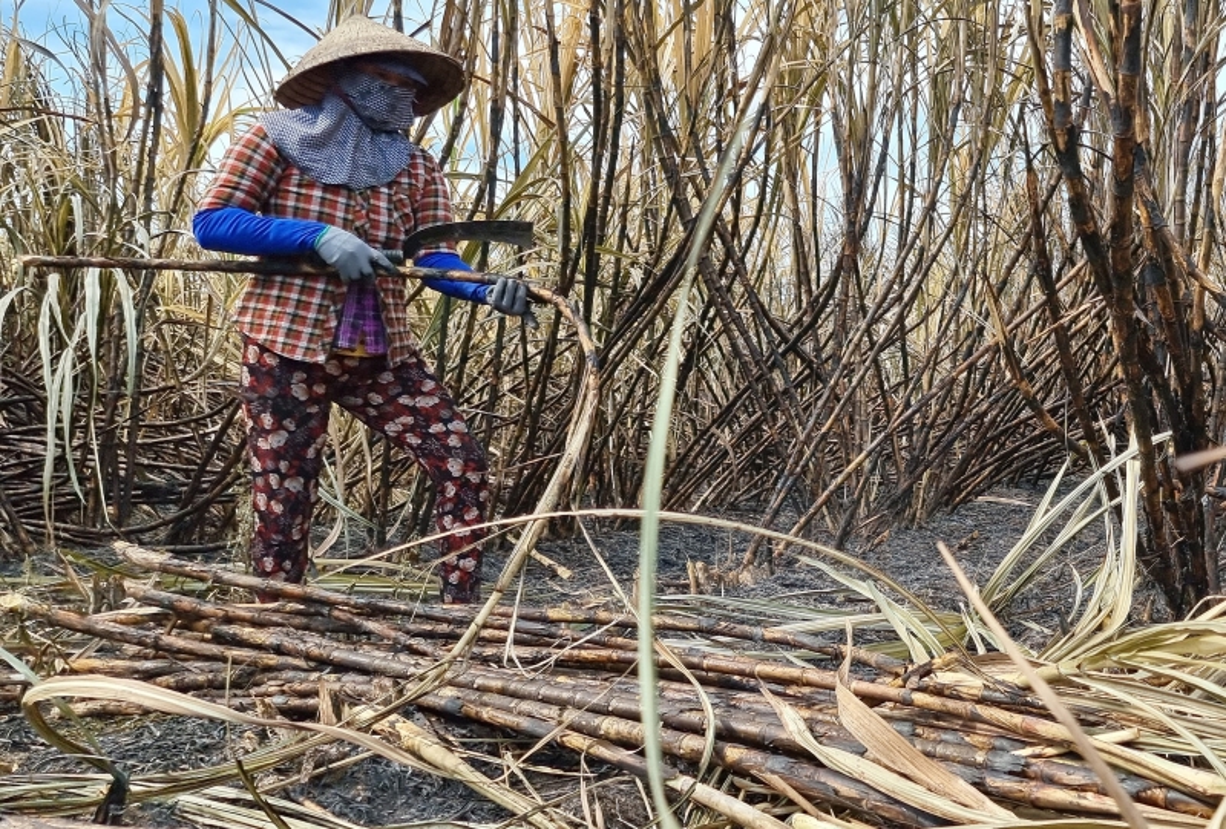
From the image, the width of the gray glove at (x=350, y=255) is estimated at 0.10 m.
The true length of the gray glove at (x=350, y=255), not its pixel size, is 0.21 m.
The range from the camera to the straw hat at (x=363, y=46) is 4.30 m.
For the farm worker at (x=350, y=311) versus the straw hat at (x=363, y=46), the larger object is the farm worker.
